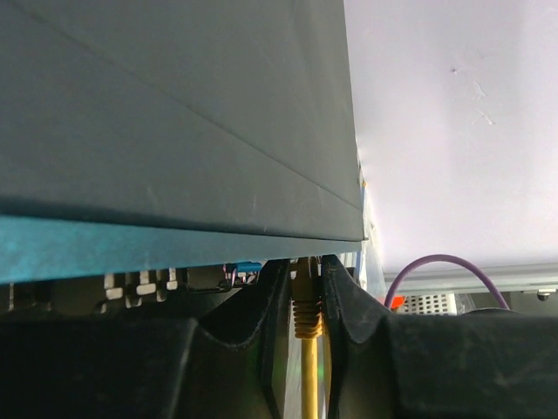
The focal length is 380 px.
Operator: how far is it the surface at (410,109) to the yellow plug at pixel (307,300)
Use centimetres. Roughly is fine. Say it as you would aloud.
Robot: Forty centimetres
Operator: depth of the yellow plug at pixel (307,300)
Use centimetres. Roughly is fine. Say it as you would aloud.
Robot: Twelve centimetres
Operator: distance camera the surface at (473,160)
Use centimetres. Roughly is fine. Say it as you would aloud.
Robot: Forty-nine centimetres
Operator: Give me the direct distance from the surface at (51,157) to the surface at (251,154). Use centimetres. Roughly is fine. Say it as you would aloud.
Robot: Four centimetres
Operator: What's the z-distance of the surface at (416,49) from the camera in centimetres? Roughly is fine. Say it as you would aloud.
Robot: Forty-one centimetres
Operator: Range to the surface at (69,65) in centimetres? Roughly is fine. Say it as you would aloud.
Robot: Four centimetres
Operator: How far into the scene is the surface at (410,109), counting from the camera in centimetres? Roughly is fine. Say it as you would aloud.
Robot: Forty-six centimetres
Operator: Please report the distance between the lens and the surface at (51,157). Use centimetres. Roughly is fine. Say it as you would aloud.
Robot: Three centimetres
